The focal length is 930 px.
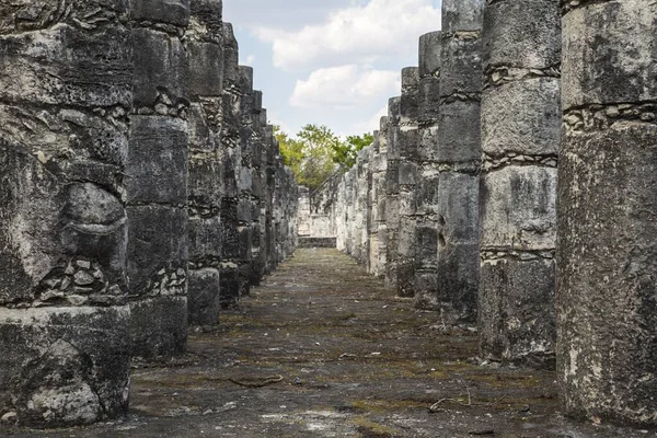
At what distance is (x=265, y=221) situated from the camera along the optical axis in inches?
831

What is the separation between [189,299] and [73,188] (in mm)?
5294

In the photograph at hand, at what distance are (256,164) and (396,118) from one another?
9.87 feet

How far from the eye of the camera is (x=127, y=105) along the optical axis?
579 cm

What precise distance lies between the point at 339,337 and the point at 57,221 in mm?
5149

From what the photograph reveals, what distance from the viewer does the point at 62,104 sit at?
543 cm

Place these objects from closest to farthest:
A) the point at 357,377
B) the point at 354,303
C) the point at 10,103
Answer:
the point at 10,103 → the point at 357,377 → the point at 354,303

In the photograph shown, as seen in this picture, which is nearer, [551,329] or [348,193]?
[551,329]

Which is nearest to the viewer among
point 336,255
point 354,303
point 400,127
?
point 354,303

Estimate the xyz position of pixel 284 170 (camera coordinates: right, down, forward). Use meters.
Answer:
(-1.59, -1.74, 33.31)

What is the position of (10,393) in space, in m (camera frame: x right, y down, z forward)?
(-1.77, 0.97, 5.17)

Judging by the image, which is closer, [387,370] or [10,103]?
[10,103]

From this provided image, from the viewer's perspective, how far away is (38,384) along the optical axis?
17.0 feet

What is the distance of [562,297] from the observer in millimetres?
5633

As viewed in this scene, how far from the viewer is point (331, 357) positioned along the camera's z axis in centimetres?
848

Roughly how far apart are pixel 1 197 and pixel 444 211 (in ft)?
22.0

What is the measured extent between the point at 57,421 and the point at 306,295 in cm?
1107

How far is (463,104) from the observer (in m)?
10.8

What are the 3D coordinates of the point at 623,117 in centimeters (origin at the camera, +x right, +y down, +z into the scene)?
(169, -58, 534)

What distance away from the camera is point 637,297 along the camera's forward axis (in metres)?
5.17

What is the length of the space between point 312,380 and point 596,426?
2.50 meters

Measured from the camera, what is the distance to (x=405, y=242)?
52.7 ft

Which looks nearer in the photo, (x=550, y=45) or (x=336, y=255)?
(x=550, y=45)
